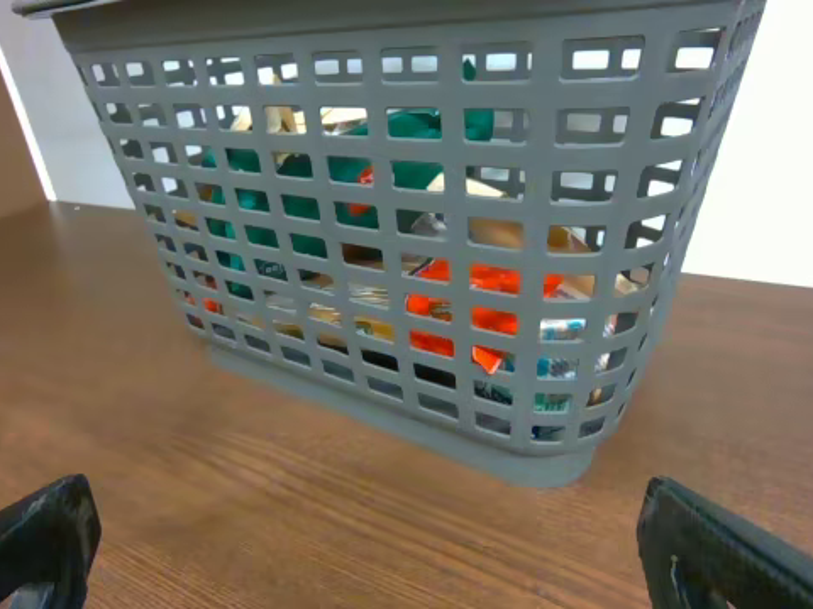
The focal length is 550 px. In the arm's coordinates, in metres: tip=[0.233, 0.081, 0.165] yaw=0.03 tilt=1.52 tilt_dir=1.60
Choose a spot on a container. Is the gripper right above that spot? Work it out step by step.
Container: pixel (409, 220)
Going straight down, the gripper lands: below the image
Error right in the image: about 0.018 m
Error up in the image: about 0.190 m
Image right, in the arm's axes = (cos(yaw), sin(yaw)) = (cos(0.03), sin(0.03)) = (1.000, 0.030)
Image up, in the arm's axes = (-sin(yaw), cos(yaw)) = (-0.030, 1.000)
Move = error right * image right + error up * image up = 0.018 * (1.000, 0.030) + 0.190 * (-0.030, 1.000) = (0.012, 0.191) m
New position = tip + move = (0.233, 0.081) + (0.012, 0.191) = (0.245, 0.272) m
Distance to move = sqrt(0.012^2 + 0.191^2) = 0.191 m
Lined up (within 0.02 m)? 0.191 >= 0.02, so no
